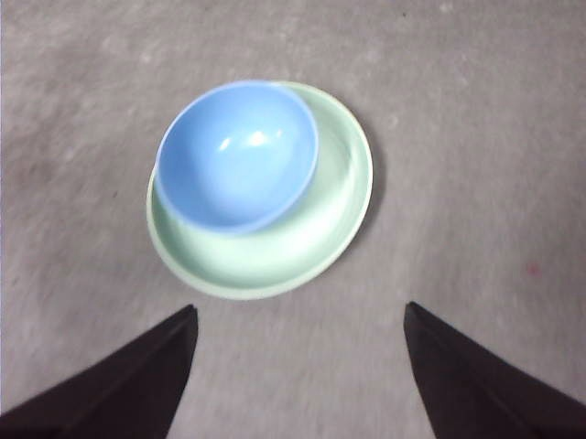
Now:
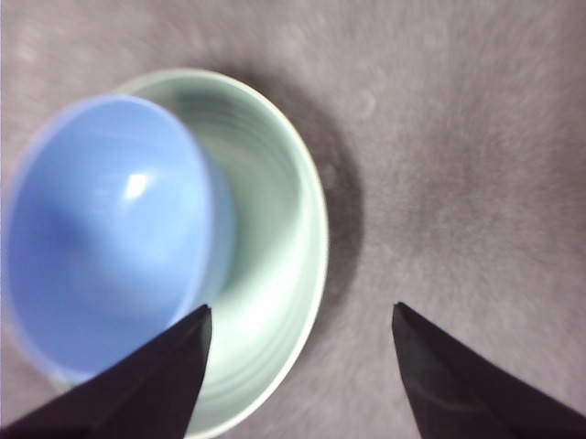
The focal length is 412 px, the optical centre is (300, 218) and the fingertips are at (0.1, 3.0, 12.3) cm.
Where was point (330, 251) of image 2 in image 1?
[369, 200]
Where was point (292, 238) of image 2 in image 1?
[340, 189]
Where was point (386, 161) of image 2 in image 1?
[402, 153]
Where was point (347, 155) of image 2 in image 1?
[378, 147]
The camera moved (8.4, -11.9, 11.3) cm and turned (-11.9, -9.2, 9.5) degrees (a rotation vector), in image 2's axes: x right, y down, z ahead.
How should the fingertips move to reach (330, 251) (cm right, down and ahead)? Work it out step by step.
Match in image 1: (369, 200)
Lens distortion: small
With the camera's turn undone = (369, 200) rotated by (11.9, 9.2, -9.5) degrees = (431, 92)
Parallax in y = 92 − 251 = -159 px
Pixels from centre = 92 − 218 = -126 px
Depth = (focal length × move down − pixels from centre × move ahead) / parallax = (412 × (-11.9) − (-126) × 11.3) / (-159) = (-4902.8 − (-1423.8)) / (-159) = -3479 / (-159) = 21.9 cm
Right of the camera = (x − centre x) × depth / focal length = (330 − 300) × 21.9 / 412 = 1.6 cm
Down from the camera = (y − centre y) × depth / focal length = (251 − 218) × 21.9 / 412 = 1.8 cm
From the fingertips = (right, down, depth) − fingertips = (1.6, 1.8, 21.9) − (0.1, 3.0, 12.3) = (1.5, -1.2, 9.6) cm
Between the fingers? no
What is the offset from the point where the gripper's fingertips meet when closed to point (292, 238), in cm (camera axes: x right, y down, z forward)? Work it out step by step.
Match in image 1: (340, 189)
Lens distortion: small
With the camera's turn undone = (340, 189) rotated by (11.9, 9.2, -9.5) degrees = (398, 86)
Parallax in y = 86 − 238 = -152 px
Pixels from centre = 86 − 218 = -132 px
Depth = (focal length × move down − pixels from centre × move ahead) / parallax = (412 × (-11.9) − (-132) × 11.3) / (-152) = (-4902.8 − (-1491.6)) / (-152) = -3411.2 / (-152) = 22.4 cm
Right of the camera = (x − centre x) × depth / focal length = (292 − 300) × 22.4 / 412 = -0.4 cm
Down from the camera = (y − centre y) × depth / focal length = (238 − 218) × 22.4 / 412 = 1.1 cm
From the fingertips = (right, down, depth) − fingertips = (-0.4, 1.1, 22.4) − (0.1, 3.0, 12.3) = (-0.5, -1.9, 10.1) cm
Between the fingers? no
